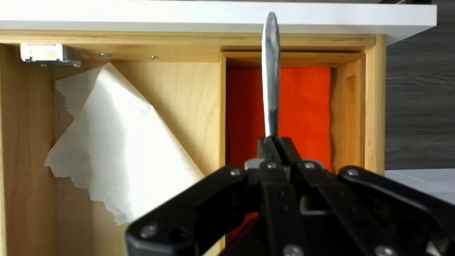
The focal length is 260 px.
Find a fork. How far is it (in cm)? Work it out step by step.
Position in the image: (271, 71)
Endpoints: (262, 73), (279, 73)
Size in pixels = 279 - 262 = 17 px
True size ~ 1.1 cm
Depth = focal length * true size / size in pixels = 260 * 1.1 / 17 = 16.8 cm
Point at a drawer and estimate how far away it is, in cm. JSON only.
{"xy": [375, 107], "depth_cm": 25.9}
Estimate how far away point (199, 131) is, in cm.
33.2
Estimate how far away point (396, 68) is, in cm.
109.0
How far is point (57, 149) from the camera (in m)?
0.315
